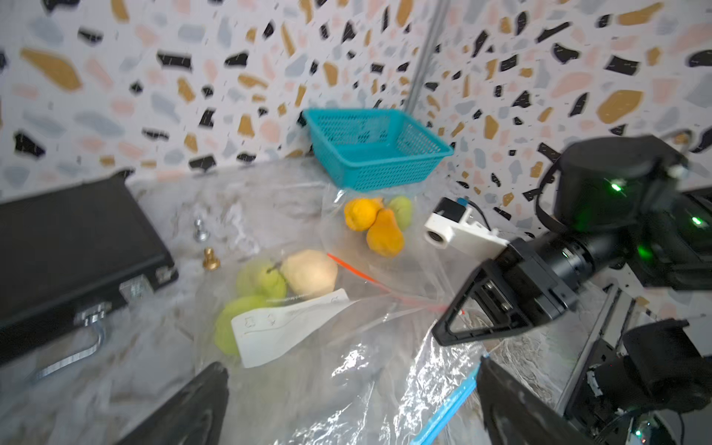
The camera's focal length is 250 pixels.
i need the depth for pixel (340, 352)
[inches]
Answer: Looks like 14.3in.
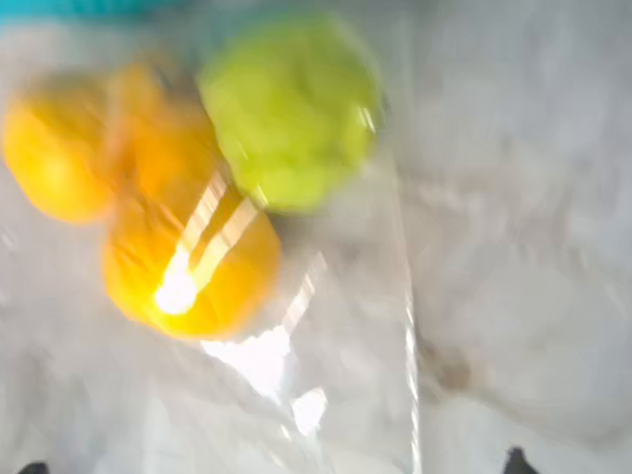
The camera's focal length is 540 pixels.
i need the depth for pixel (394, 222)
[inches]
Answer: Looks like 9.0in.
